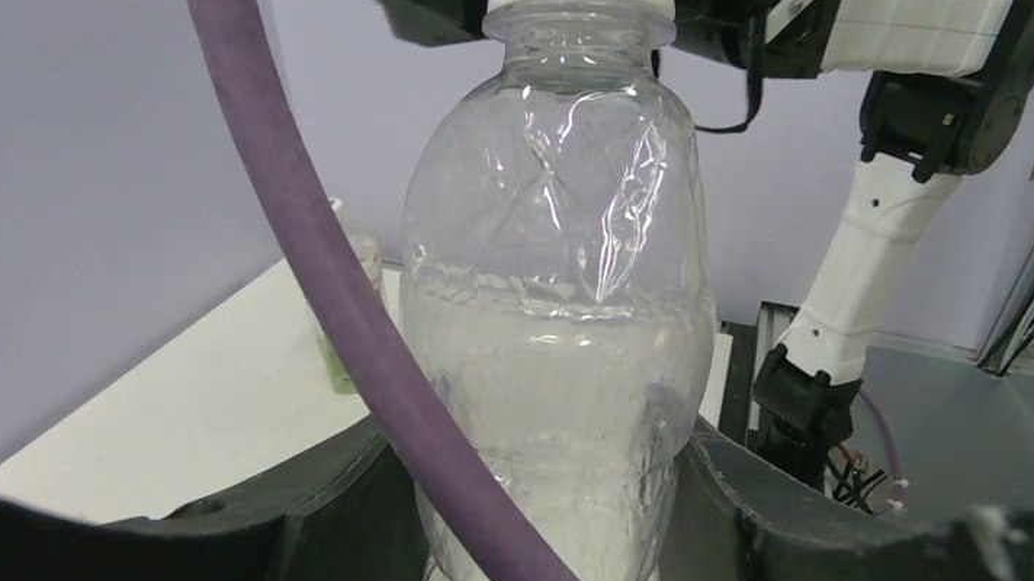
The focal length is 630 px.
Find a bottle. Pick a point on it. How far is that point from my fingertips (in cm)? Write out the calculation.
Where the fingertips would meet: pixel (545, 390), depth ≈ 14.9 cm
Bottle: pixel (559, 307), depth ≈ 9.1 cm
Ahead = object depth - fingertip depth = 9.1 - 14.9 = -5.8 cm
Right of the fingertips ≈ 0.4 cm
Down from the fingertips ≈ -1.9 cm
Distance = √(ahead² + right² + down²) = √((-5.8)² + 0.4² + (-1.9)²) = 6.1 cm
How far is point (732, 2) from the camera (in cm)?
27.0
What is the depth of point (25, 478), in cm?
62.5
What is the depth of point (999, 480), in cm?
65.8
